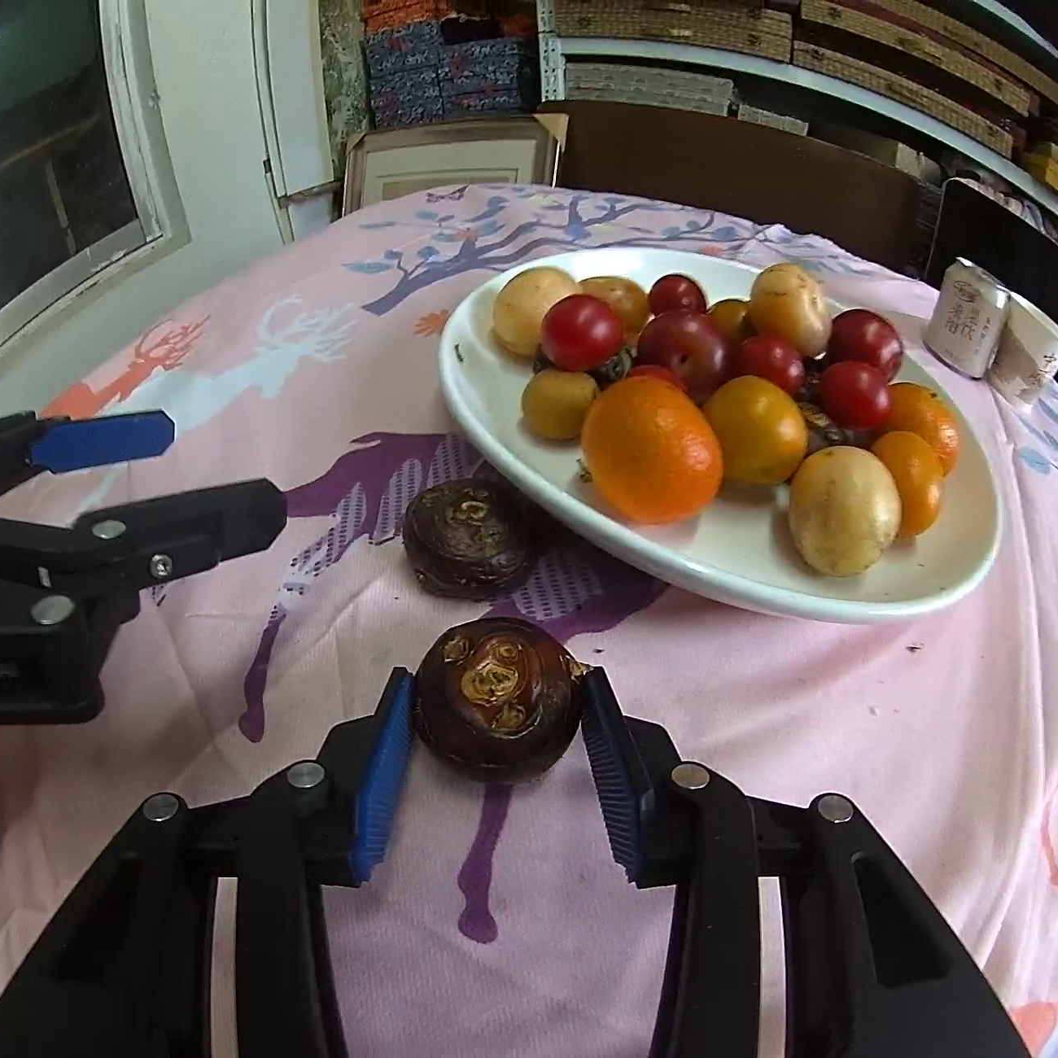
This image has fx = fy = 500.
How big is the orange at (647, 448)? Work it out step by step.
Actual size ~ 4.5 cm
Opposite edges: (608, 388), (691, 516)
Size in pixels = sqrt((691 - 608)**2 + (516 - 388)**2) = 153 px
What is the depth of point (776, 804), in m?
0.069
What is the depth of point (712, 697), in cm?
13.0
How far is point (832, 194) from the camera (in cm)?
67.5
